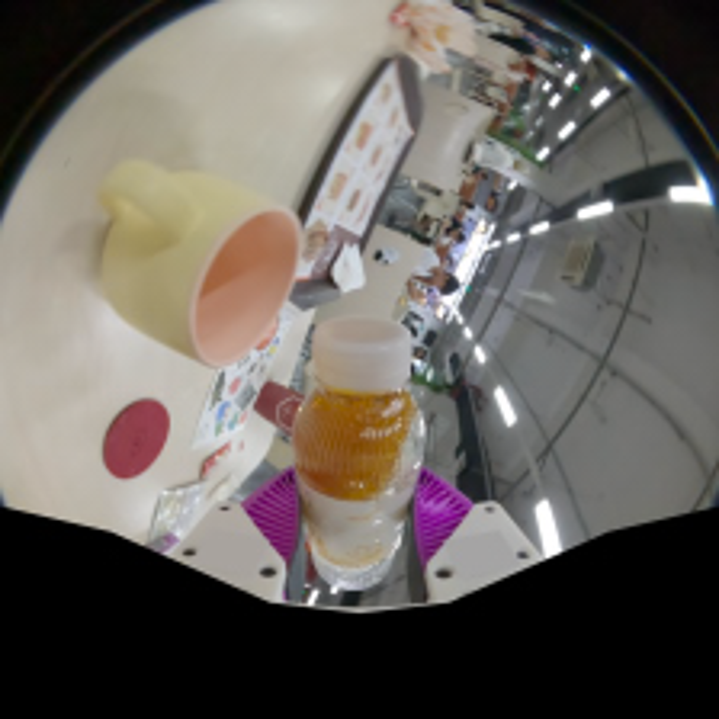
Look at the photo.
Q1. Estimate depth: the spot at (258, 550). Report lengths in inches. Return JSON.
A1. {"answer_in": 2.7}

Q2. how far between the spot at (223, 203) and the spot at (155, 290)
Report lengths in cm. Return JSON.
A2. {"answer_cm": 4.5}

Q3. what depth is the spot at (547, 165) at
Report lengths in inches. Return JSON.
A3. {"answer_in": 172.2}

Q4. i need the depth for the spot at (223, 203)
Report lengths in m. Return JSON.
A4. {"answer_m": 0.091}

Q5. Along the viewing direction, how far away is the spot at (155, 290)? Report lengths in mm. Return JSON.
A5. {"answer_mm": 89}

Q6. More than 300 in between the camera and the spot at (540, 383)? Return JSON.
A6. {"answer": false}

